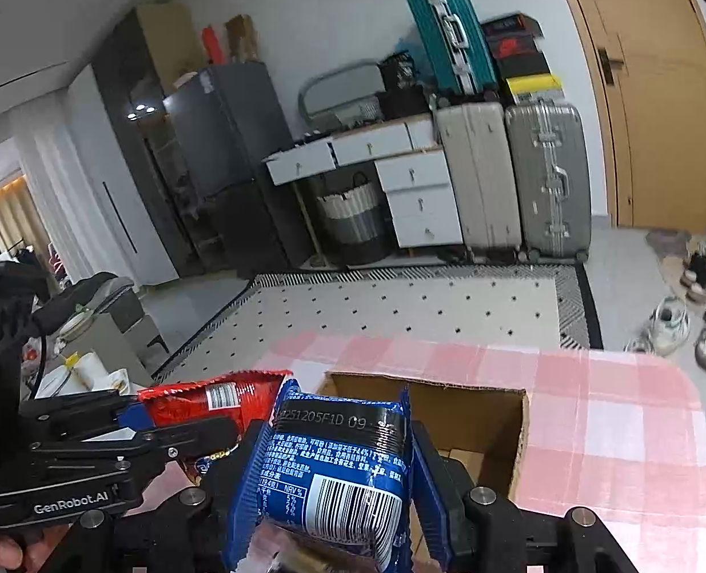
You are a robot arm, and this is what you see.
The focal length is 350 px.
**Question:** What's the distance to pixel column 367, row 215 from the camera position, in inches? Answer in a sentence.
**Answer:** From where the picture was taken, pixel column 367, row 215 is about 74.7 inches away.

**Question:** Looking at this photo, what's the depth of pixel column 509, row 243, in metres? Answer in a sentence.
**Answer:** Seen from the camera, pixel column 509, row 243 lies at a depth of 1.585 metres.

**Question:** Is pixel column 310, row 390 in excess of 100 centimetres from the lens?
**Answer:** Nope

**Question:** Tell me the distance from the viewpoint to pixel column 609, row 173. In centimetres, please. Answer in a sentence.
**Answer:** In this image, the depth of pixel column 609, row 173 is roughly 156.6 centimetres.

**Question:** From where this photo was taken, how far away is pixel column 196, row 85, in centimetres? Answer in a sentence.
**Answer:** Pixel column 196, row 85 appears at a camera distance of 172.6 centimetres.

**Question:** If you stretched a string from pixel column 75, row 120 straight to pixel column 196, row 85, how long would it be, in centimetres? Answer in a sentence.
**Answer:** The distance separating pixel column 75, row 120 and pixel column 196, row 85 is roughly 181.6 centimetres.

